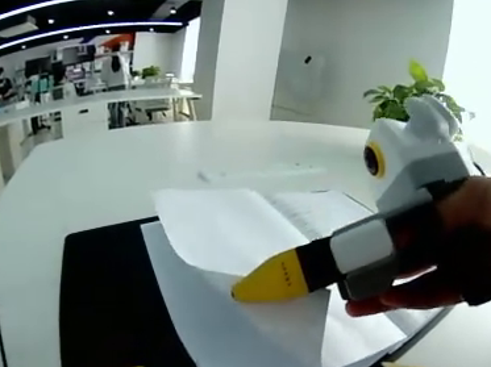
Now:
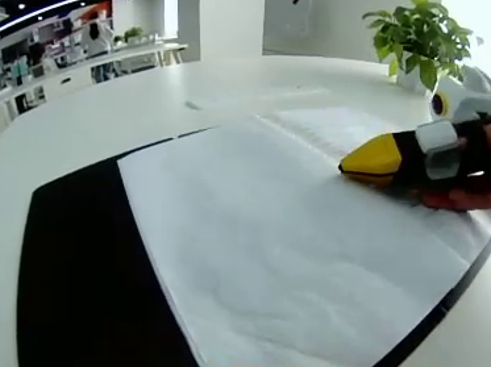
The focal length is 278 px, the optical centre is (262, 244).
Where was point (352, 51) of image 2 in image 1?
[355, 115]
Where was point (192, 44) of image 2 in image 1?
[206, 96]
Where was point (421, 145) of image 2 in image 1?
moved
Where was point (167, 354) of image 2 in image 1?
out of view
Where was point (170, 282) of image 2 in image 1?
[184, 334]
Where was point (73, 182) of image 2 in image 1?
[101, 237]
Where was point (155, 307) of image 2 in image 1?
[173, 350]
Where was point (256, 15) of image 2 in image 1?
[268, 71]
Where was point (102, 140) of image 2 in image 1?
[124, 199]
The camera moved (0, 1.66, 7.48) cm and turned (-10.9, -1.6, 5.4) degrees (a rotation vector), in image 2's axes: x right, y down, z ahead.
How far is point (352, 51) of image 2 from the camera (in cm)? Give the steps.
Match in image 1: (355, 115)
Lens distortion: too large to triangulate
Depth ≈ 222.4 cm
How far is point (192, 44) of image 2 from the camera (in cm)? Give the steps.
Match in image 1: (206, 96)
Lens distortion: too large to triangulate
Depth ≈ 219.3 cm
